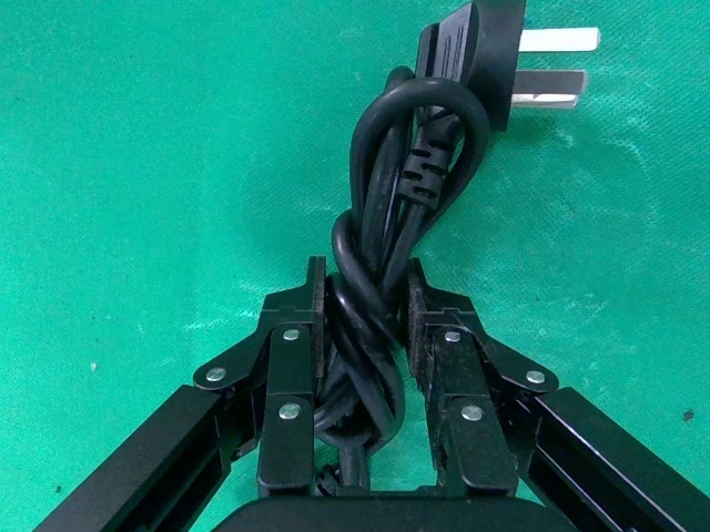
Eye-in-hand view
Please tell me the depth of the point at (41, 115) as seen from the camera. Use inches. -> It's about 6.6 inches away.
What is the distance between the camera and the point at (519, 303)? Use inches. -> Looks like 6.8 inches.
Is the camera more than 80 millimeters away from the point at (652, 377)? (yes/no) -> Yes
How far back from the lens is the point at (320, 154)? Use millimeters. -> Looks like 162 millimeters.
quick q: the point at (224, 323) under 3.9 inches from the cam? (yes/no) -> No
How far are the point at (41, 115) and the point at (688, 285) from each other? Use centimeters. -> They're about 23.1 centimeters apart.
